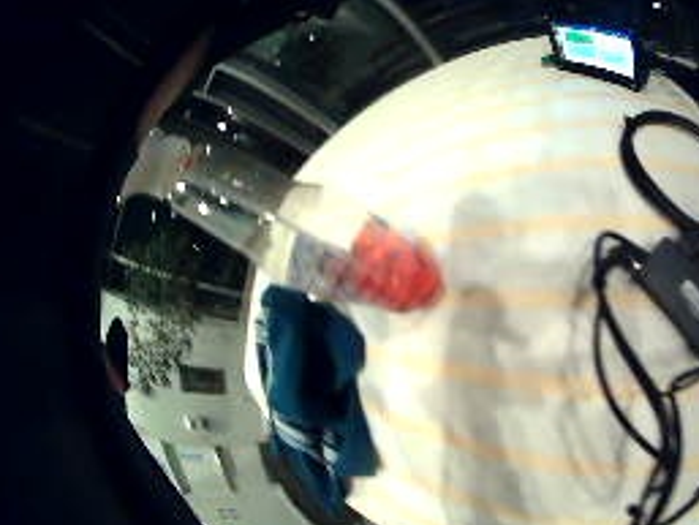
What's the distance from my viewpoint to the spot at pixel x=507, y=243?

15.3 centimeters

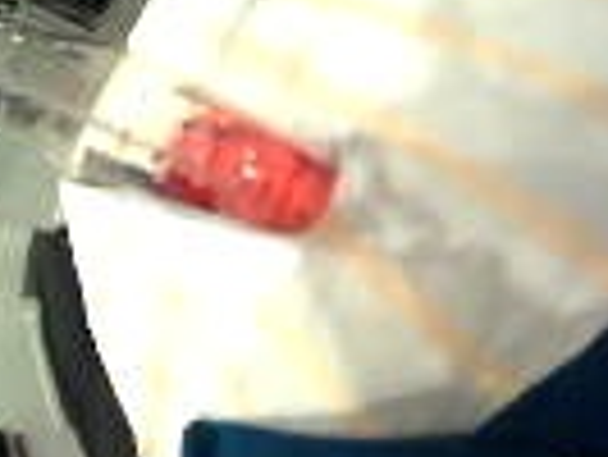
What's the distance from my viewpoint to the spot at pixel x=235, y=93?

29.8 centimeters

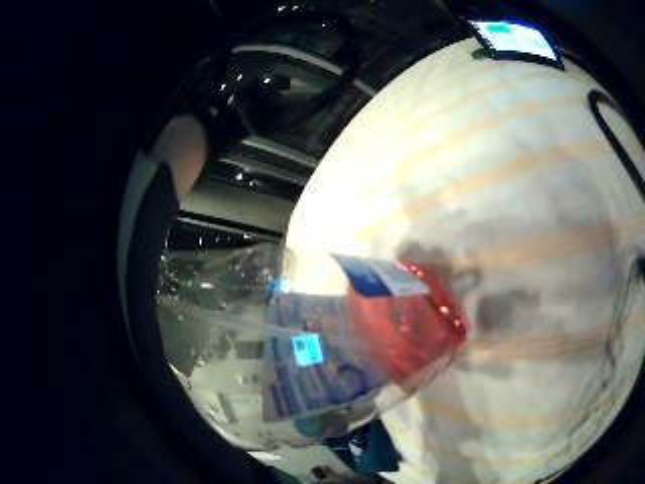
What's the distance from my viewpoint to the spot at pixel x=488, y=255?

10.8 centimeters

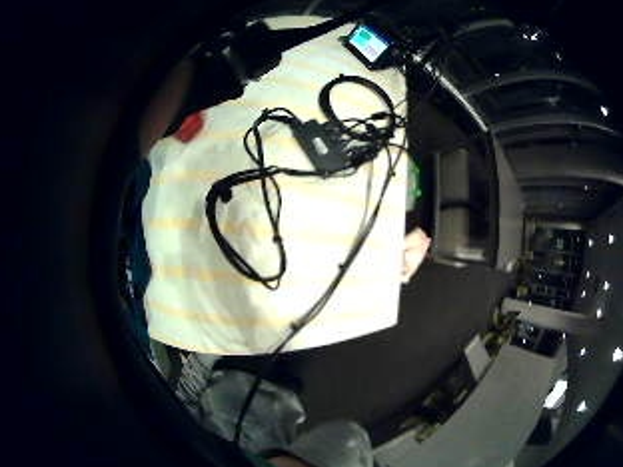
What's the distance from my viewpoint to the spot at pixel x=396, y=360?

66.1 centimeters

